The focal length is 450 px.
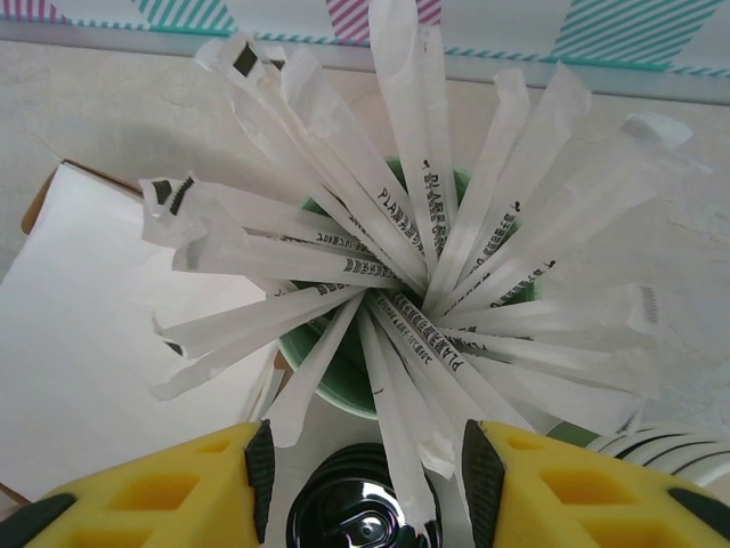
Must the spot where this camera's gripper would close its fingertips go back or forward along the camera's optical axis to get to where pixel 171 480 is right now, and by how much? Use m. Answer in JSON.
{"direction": "back", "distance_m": 0.023}

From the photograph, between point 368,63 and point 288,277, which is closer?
point 288,277

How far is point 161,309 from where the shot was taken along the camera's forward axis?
284 mm

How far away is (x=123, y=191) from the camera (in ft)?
0.991

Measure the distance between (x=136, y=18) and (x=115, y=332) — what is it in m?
0.292

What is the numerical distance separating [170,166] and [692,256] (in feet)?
1.310

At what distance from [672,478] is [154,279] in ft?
0.939

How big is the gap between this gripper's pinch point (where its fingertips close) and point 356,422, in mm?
235

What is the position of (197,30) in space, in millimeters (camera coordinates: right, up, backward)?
(-144, 219, -396)

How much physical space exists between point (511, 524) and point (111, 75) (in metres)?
0.459

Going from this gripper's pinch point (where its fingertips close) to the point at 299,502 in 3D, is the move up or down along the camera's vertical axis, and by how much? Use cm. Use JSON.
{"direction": "down", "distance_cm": 9.6}

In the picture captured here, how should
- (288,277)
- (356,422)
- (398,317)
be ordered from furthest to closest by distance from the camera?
(356,422)
(398,317)
(288,277)

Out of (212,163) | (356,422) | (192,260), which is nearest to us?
(192,260)

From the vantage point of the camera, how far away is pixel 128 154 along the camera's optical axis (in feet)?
1.235

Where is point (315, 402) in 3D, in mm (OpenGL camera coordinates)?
(-32, -91, -323)

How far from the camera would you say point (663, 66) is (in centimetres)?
33.8

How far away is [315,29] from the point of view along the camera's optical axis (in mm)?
370

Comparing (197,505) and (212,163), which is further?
(212,163)

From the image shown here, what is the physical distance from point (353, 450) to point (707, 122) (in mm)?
340

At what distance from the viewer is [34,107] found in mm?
397

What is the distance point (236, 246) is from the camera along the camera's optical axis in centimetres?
12.9

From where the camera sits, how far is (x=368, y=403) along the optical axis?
0.583 ft

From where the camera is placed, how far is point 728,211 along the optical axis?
309 mm

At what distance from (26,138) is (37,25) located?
0.119 meters

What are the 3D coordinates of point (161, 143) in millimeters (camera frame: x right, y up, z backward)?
(-166, 111, -374)

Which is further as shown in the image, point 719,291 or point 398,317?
point 719,291

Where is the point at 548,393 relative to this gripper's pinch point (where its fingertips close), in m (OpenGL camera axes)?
(0.065, -0.007, -0.065)
